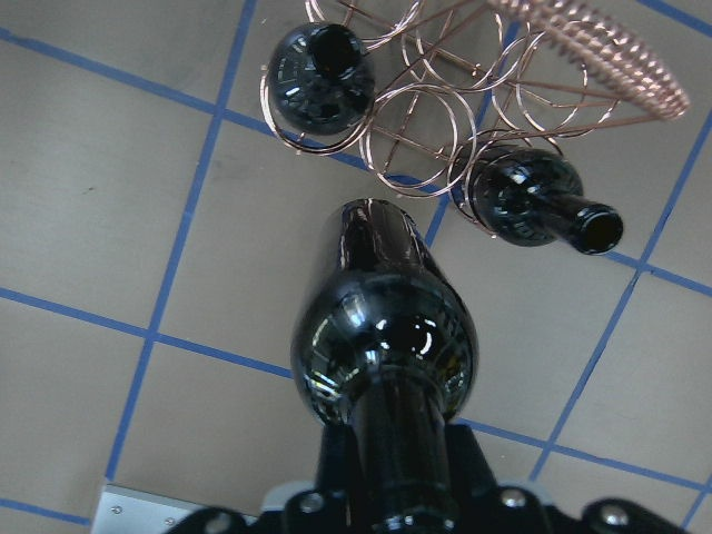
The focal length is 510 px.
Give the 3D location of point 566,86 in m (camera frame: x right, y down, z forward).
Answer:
(0.202, -0.175, 0.508)

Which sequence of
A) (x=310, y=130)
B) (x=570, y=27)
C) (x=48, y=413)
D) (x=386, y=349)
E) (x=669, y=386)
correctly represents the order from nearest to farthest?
1. (x=386, y=349)
2. (x=570, y=27)
3. (x=310, y=130)
4. (x=48, y=413)
5. (x=669, y=386)

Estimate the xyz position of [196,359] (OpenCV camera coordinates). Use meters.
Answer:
(-0.177, 0.103, 0.549)

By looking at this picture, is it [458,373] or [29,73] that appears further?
[29,73]

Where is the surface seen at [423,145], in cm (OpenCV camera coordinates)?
(6.0, -11.7, 50.9)

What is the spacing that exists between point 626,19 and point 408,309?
47.5 centimetres

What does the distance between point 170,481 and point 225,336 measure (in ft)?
0.624

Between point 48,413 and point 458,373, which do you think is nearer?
point 458,373

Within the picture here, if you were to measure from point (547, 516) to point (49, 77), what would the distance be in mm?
529

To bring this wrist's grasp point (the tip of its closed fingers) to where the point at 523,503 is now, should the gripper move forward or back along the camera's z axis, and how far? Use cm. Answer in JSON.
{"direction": "back", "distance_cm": 5.0}

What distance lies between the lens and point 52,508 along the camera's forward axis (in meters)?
0.581

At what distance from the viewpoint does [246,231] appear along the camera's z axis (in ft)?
1.697

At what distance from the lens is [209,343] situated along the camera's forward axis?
1.789ft

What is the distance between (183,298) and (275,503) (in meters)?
0.439

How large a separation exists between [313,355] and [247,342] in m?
0.390

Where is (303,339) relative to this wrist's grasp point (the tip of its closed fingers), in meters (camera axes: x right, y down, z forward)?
(-0.032, -0.033, 0.024)

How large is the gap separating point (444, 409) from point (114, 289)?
0.453 meters

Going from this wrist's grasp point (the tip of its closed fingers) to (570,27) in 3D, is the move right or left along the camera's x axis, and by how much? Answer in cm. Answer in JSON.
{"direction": "right", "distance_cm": 6.5}

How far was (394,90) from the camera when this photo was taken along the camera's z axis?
0.485 m

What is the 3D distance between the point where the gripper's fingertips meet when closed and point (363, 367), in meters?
0.029

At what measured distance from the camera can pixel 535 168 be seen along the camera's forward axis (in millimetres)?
359

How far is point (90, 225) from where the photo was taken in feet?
1.644

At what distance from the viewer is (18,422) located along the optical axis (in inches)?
21.58

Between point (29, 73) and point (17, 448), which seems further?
point (17, 448)

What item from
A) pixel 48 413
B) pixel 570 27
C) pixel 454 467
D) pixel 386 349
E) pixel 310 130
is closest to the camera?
pixel 454 467

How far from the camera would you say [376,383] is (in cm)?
15.3

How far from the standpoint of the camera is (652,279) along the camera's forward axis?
1.889 feet
